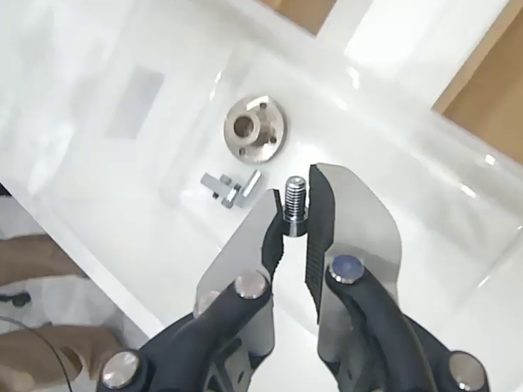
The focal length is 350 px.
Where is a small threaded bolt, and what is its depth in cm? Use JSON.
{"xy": [295, 207], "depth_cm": 11.6}
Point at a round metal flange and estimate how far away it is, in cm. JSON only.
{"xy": [254, 126], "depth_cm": 26.9}
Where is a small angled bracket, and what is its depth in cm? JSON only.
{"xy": [230, 189], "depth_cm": 28.6}
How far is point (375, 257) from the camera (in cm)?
9.2
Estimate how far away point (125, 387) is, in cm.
6.5
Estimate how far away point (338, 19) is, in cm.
26.4
